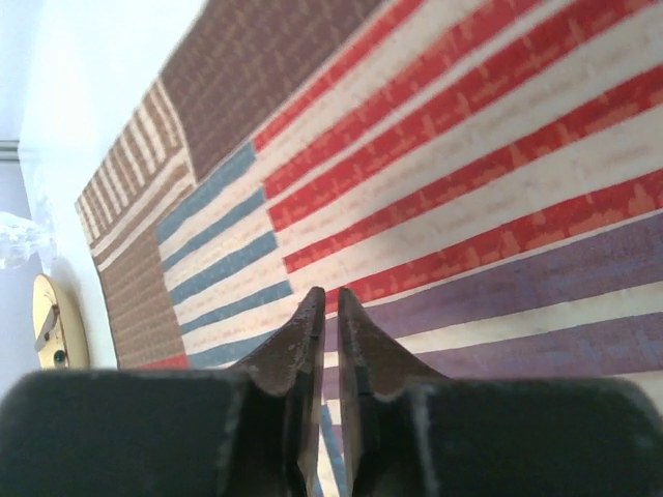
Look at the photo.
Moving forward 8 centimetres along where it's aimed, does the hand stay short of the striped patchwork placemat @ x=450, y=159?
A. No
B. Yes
A
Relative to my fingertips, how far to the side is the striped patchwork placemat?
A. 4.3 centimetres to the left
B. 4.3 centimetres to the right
B
